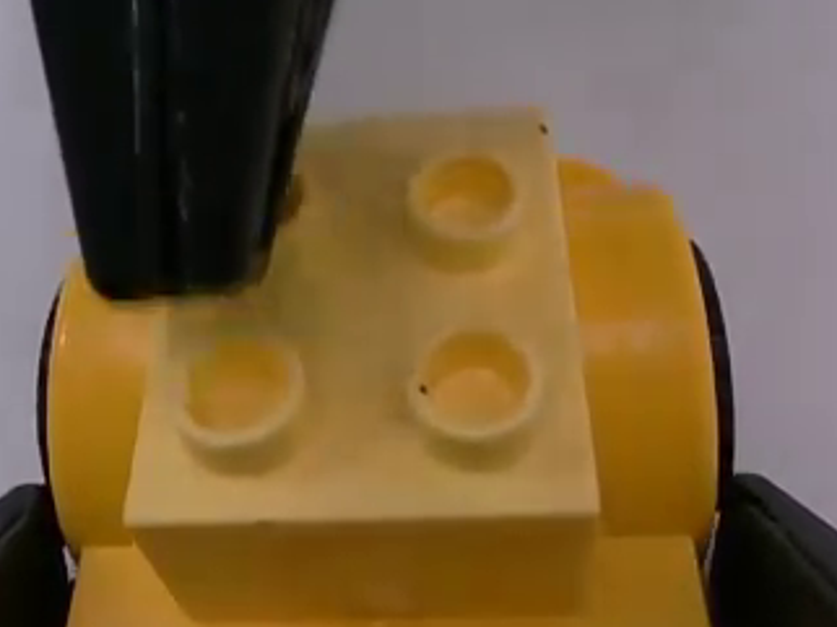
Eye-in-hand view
the pale yellow block near column 367, row 440 sideways distance from gripper:
left by 2 mm
camera range to the pale yellow block near column 367, row 440:
74 mm
wrist-cam vertical offset from the gripper axis to the pale yellow block near column 367, row 440:
up by 22 mm
